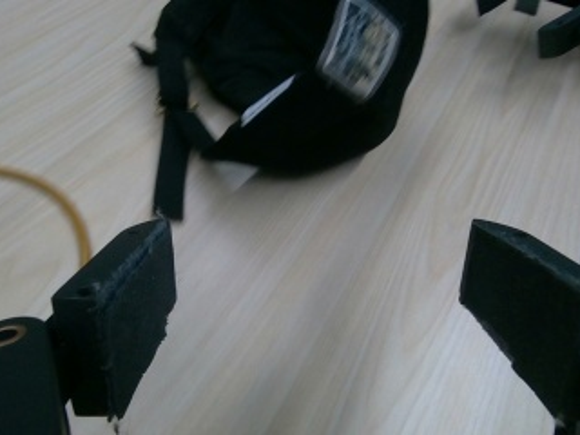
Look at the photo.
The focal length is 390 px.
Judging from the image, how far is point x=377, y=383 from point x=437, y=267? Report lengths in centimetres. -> 7.2 centimetres or so.
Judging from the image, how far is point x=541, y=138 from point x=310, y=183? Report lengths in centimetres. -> 17.3 centimetres or so.
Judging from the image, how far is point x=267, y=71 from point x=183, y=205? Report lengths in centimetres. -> 12.4 centimetres or so.
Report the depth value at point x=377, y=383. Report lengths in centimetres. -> About 17.6 centimetres from the camera.
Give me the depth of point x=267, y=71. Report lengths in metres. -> Approximately 0.283 metres.
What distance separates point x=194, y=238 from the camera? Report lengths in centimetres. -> Somewhere near 21.2 centimetres.
